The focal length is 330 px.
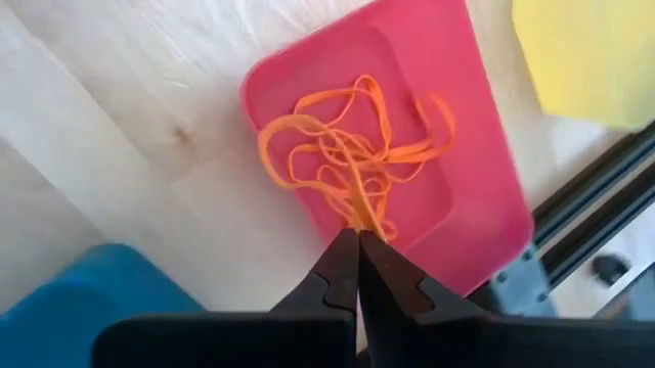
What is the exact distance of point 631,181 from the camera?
33.4 cm

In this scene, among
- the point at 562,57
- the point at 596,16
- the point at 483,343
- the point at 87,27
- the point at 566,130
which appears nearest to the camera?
the point at 483,343

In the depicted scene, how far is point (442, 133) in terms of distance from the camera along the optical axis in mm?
243

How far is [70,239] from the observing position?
193mm

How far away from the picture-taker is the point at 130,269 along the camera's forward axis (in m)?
0.184

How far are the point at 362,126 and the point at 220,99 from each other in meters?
0.097

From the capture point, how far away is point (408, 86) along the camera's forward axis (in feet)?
0.792

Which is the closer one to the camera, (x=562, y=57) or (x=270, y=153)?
(x=270, y=153)

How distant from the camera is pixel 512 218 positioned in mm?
228

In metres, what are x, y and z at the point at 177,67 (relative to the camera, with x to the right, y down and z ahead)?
(-0.087, -0.069, 0.192)

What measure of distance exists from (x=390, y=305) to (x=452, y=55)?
0.173m

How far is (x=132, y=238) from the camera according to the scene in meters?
0.204

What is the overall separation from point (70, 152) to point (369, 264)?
0.188 metres

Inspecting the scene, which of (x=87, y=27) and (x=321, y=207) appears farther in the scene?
(x=321, y=207)

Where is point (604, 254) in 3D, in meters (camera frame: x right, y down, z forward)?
(0.299, 0.074, 0.356)

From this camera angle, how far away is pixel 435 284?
0.070 meters

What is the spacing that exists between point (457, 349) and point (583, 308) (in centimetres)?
43.6

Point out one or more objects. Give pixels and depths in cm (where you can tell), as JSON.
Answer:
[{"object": "orange rubber band", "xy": [360, 217]}, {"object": "red basket", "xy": [470, 175], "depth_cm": 24.8}]
